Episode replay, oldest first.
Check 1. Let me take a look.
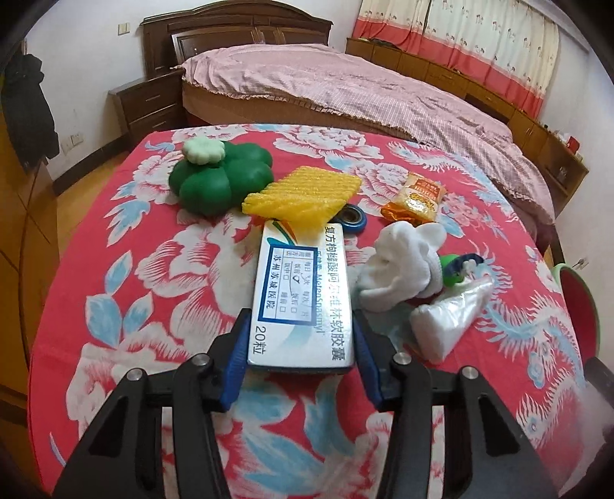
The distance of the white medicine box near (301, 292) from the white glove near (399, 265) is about 5.0 centimetres.
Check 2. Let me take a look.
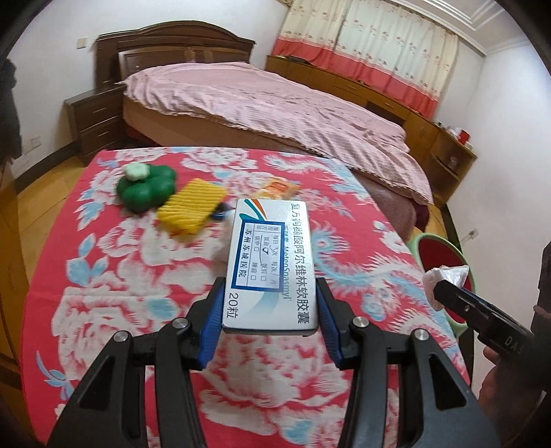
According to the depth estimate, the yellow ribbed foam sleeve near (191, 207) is 23.8 centimetres from the camera.
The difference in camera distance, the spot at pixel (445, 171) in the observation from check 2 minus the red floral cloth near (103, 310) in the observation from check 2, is 167.9 centimetres.
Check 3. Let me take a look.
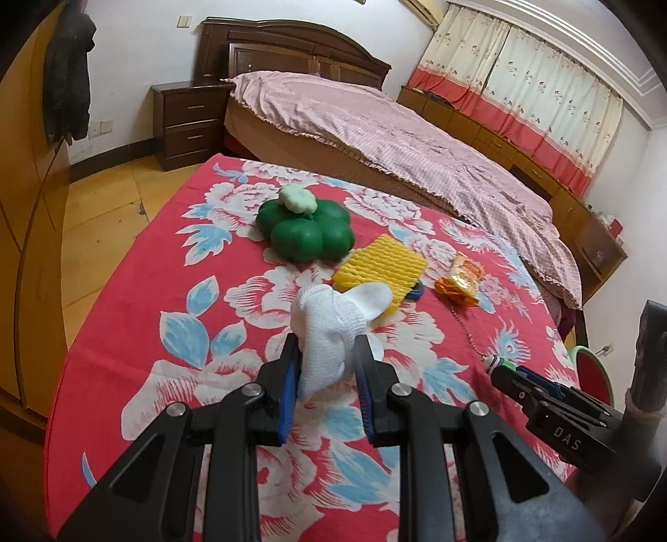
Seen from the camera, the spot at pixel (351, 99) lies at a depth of 141.9 centimetres.
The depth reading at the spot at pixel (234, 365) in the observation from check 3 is 14.7 centimetres.
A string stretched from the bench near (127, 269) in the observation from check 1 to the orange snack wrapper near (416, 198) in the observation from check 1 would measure 23.9 centimetres.
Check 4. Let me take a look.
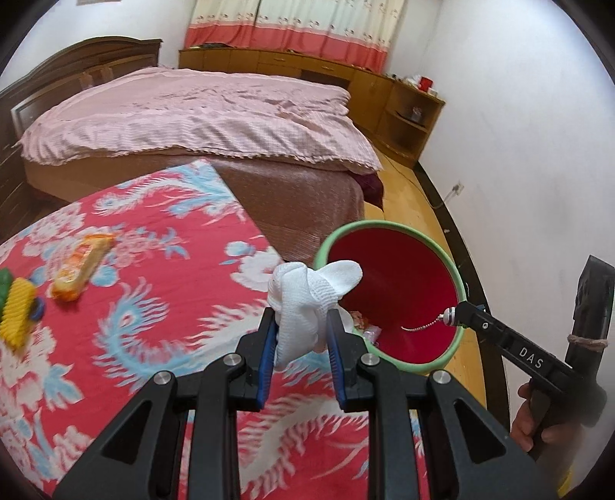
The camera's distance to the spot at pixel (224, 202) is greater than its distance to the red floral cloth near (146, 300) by 11.5 centimetres.
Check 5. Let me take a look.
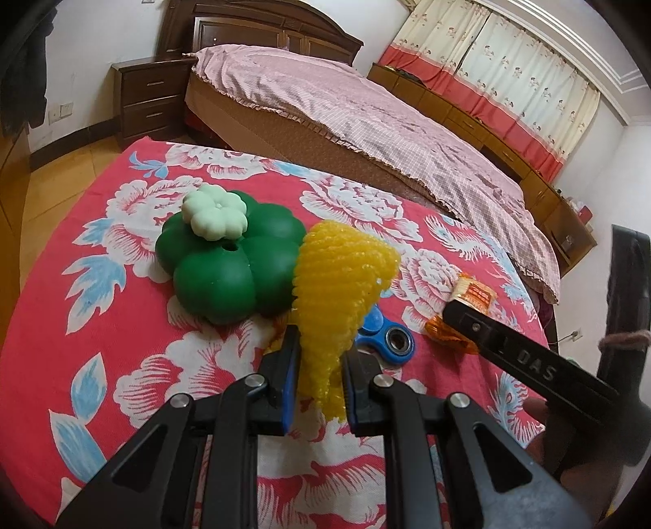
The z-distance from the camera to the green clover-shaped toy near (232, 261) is 11.9 centimetres.
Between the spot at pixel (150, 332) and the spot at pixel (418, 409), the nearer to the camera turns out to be the spot at pixel (418, 409).
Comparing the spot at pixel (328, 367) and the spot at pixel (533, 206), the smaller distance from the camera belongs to the spot at pixel (328, 367).
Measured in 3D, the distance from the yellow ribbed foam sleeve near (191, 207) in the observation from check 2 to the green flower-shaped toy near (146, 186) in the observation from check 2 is 7.3 centimetres.
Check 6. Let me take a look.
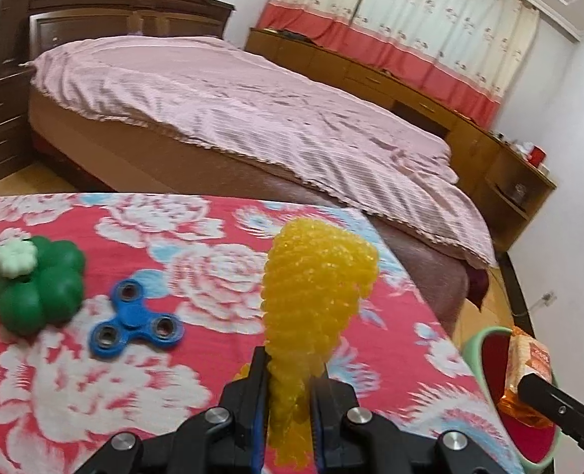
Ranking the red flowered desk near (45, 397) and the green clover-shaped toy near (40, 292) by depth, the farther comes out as the green clover-shaped toy.
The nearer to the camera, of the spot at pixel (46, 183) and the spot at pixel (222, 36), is the spot at pixel (46, 183).
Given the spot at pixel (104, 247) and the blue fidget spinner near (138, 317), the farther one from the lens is the spot at pixel (104, 247).
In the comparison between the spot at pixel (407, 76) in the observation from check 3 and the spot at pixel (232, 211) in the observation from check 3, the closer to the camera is the spot at pixel (232, 211) in the observation from check 3.
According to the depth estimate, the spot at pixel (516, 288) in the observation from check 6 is 166.7 centimetres from the camera.
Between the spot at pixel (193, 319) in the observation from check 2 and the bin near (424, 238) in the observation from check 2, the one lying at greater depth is the bin near (424, 238) in the observation from check 2.
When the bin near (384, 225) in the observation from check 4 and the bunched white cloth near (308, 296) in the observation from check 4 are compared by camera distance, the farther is the bin.
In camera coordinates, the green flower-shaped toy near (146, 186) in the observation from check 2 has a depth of 23.6 centimetres.
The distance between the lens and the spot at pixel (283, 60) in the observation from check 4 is 205.6 centimetres.
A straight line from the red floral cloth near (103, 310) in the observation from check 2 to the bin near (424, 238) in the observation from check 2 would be 57.2 centimetres long.
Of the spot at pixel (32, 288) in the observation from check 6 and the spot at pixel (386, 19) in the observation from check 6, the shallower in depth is the spot at pixel (32, 288) in the observation from check 6.
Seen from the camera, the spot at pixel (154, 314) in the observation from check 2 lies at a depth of 16.3 centimetres.
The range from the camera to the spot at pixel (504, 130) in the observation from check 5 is 202.6 centimetres.
